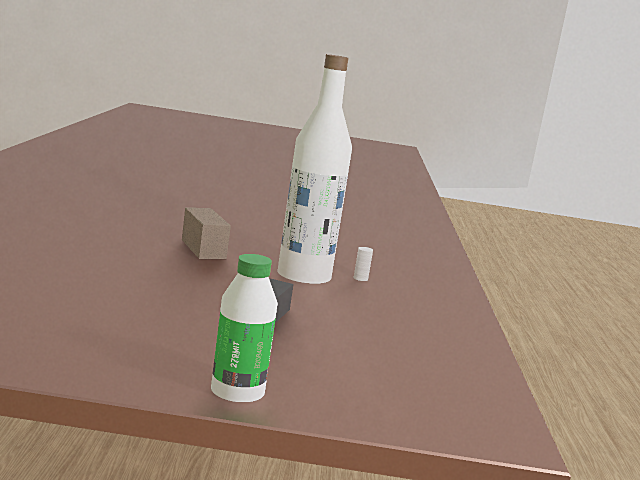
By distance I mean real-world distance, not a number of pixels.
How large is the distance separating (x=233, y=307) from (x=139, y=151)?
45.69 inches

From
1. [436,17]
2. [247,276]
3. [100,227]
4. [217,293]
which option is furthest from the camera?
[436,17]

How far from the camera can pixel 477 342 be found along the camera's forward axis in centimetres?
99.0

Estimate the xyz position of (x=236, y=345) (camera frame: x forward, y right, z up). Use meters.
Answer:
(0.738, -0.075, -0.095)

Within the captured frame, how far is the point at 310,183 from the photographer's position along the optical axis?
1.076 meters

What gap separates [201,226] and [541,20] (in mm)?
5369

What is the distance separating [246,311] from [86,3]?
3686 mm

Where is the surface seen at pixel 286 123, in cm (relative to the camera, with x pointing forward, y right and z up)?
(493.2, -20.1, 70.0)

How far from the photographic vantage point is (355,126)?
206.56 inches

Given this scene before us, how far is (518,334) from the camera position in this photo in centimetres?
315.8

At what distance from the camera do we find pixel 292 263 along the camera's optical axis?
3.637 ft

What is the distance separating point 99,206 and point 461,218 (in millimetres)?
3869

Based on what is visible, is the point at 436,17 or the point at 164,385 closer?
the point at 164,385

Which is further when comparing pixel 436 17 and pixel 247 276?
pixel 436 17

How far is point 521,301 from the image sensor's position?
11.707 feet

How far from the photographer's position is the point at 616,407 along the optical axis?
8.642ft

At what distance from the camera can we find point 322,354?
0.886 metres
